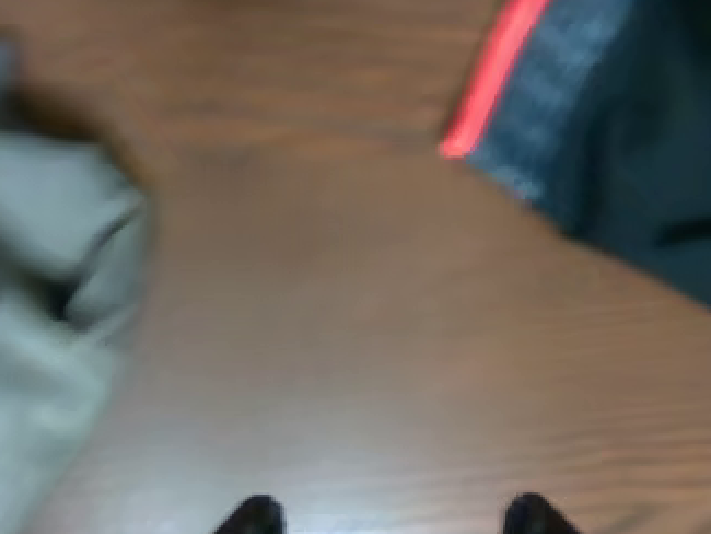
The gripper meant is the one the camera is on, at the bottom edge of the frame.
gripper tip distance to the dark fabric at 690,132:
31 cm
